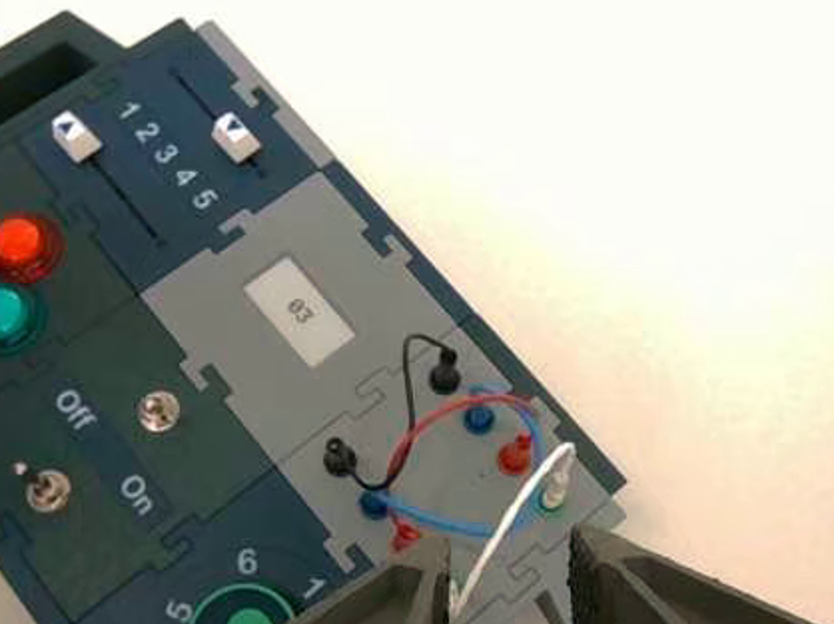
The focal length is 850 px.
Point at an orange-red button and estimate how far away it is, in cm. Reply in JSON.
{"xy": [22, 256], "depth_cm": 36.6}
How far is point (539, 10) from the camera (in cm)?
53.4
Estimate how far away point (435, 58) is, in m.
0.520
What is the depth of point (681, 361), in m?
0.472
